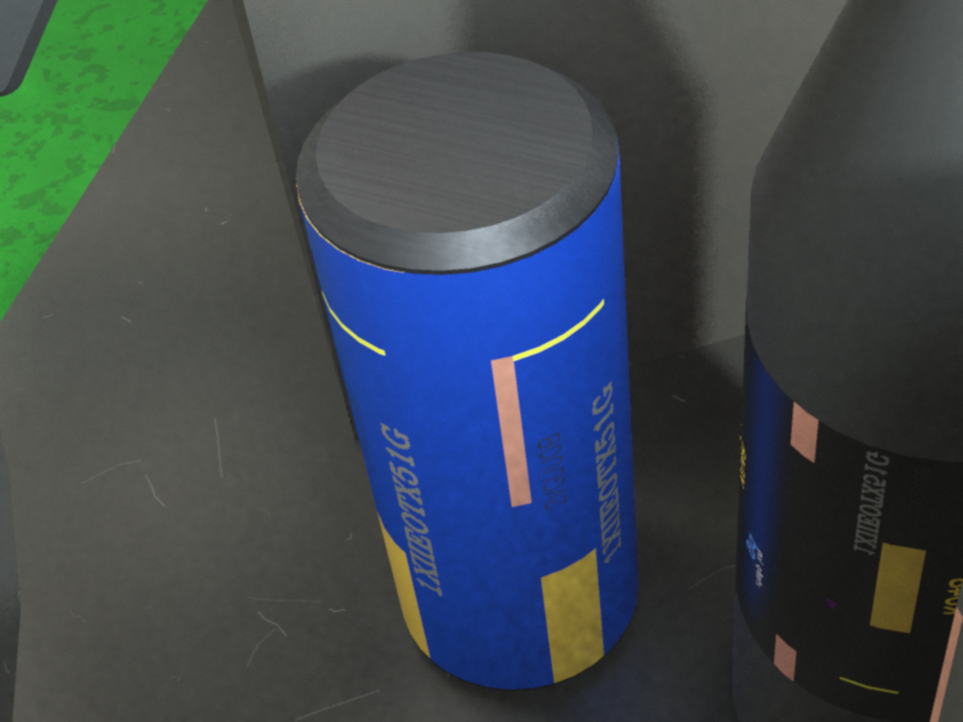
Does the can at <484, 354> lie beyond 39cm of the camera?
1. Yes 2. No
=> 2.
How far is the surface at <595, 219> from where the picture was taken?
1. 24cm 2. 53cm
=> 1.
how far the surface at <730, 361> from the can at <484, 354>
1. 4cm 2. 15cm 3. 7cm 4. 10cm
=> 2.
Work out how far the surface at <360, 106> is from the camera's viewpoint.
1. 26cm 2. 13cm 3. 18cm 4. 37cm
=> 1.
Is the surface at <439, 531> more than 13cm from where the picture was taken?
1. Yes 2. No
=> 1.
